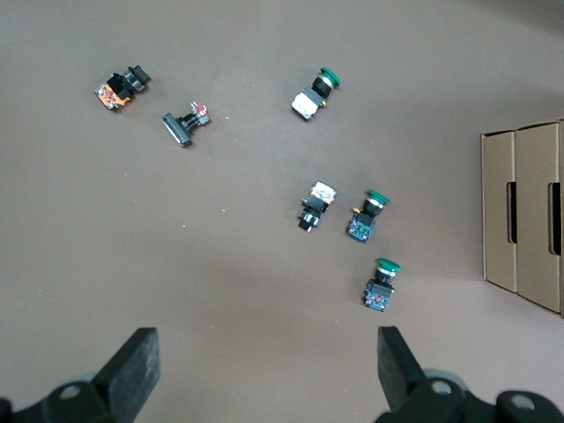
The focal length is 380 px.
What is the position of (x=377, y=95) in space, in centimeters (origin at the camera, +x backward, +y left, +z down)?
(-58.7, -15.2, -18.3)

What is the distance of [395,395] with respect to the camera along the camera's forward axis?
125 millimetres

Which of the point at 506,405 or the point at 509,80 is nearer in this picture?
the point at 506,405

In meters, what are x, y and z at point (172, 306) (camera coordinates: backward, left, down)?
(-0.613, 0.176, 0.154)

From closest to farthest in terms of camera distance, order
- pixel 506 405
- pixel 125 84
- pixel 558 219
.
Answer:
pixel 506 405, pixel 558 219, pixel 125 84

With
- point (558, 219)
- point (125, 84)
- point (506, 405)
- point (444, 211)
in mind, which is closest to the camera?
point (506, 405)

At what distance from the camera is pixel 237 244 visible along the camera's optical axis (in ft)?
1.99

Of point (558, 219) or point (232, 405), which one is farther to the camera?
point (232, 405)

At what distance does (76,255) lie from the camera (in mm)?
605

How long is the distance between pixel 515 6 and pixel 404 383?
0.69 meters

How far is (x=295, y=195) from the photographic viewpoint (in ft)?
1.97

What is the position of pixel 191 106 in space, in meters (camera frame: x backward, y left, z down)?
(-0.586, 0.141, -0.163)

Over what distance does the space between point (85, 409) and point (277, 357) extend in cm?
55.5

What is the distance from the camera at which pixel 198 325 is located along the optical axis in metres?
0.62

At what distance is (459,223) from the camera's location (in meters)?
0.60

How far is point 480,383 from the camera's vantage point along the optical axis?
627 mm

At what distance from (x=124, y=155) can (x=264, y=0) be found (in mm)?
323

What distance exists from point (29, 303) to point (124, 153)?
0.943 ft

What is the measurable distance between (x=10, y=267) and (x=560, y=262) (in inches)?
30.88

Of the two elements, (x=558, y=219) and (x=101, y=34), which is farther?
(x=101, y=34)

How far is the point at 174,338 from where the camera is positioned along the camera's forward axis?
2.026ft

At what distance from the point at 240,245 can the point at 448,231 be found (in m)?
0.34

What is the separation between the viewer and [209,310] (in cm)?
61.4
